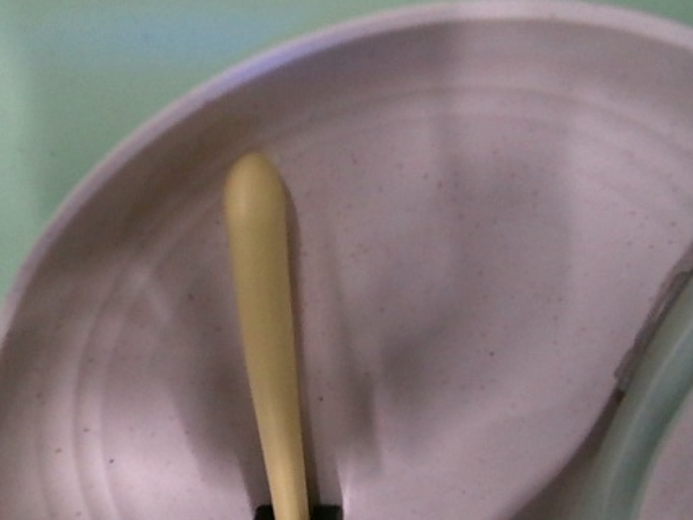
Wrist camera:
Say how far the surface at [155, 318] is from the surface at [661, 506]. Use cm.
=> 13 centimeters.
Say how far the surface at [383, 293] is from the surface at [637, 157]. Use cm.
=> 6 centimeters.
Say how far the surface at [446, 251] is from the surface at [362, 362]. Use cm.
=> 3 centimeters.
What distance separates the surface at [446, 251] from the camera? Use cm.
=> 13 centimeters.
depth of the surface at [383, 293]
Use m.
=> 0.14 meters.
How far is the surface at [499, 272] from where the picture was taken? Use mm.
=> 137 millimeters.
